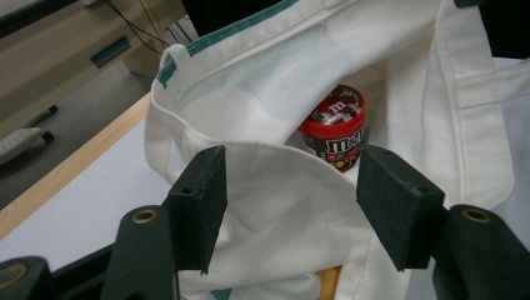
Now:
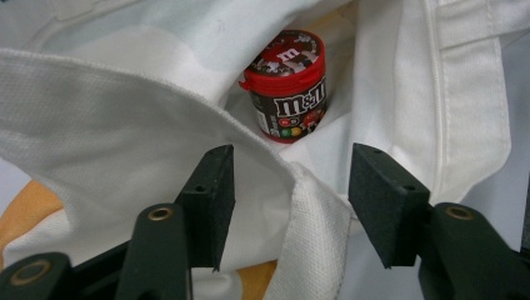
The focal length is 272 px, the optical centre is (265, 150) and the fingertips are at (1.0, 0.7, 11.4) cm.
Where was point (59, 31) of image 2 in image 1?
[179, 98]
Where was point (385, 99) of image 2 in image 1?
[415, 141]
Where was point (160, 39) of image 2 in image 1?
[237, 95]
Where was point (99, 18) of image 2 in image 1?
[199, 84]
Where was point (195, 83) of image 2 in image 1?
[266, 129]
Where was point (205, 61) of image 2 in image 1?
[273, 113]
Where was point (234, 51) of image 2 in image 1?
[297, 106]
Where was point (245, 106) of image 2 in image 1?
[300, 144]
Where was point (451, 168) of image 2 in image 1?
[471, 196]
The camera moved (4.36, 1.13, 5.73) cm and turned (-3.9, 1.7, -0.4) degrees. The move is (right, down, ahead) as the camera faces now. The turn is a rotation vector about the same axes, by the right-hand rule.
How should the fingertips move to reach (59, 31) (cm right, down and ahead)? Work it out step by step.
Match in image 1: (179, 98)
Lens distortion: small
With the camera's turn undone = (179, 98) rotated by (3.9, -1.7, 0.4) degrees = (169, 77)
Disparity in x = 169 - 59 = 110 px
Pixels from centre = 169 - 265 = -96 px
Depth = (focal length * move right - pixels from centre * move ahead) / disparity = (272 * 4.36 - (-96) * 5.73) / 110 = (1185.92 - (-550.08)) / 110 = 1736 / 110 = 15.8 cm
Right of the camera: about -12.1 cm
Down from the camera: about -7.0 cm
From the fingertips = (right, down, depth) - fingertips = (-12.1, -7.0, 15.8) - (1.0, 0.7, 11.4) = (-13.1, -7.7, 4.4) cm
Would closing now pinch that exact spot? no
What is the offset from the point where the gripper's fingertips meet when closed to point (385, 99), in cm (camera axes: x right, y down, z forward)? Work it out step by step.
Match in image 1: (415, 141)
Lens distortion: small
With the camera's turn undone = (415, 141) rotated by (3.9, -1.7, 0.4) degrees = (405, 124)
Disparity in y = 124 - 99 = 25 px
Pixels from centre = 124 - 150 = -26 px
Depth = (focal length * move down - pixels from centre * move ahead) / disparity = (272 * 1.13 - (-26) * 5.73) / 25 = (307.36 - (-148.98)) / 25 = 456.34 / 25 = 18.3 cm
Right of the camera = (x - centre x) * depth / focal length = (385 - 265) * 18.3 / 272 = 8.1 cm
Down from the camera = (y - centre y) * depth / focal length = (99 - 150) * 18.3 / 272 = -3.4 cm
From the fingertips = (right, down, depth) - fingertips = (8.1, -3.4, 18.3) - (1.0, 0.7, 11.4) = (7.1, -4.1, 6.9) cm
Would closing now pinch that exact spot? no
